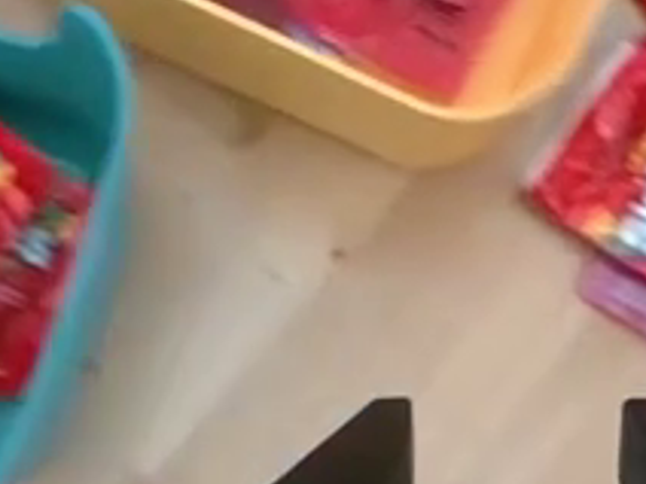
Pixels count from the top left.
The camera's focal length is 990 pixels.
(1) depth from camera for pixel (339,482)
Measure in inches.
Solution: I'd estimate 3.2 in.
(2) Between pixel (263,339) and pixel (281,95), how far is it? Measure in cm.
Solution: Approximately 7.7 cm.
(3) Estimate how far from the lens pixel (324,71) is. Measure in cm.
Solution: Roughly 25.7 cm.
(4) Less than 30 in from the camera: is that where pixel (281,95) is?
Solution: yes
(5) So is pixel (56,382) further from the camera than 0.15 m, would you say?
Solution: yes
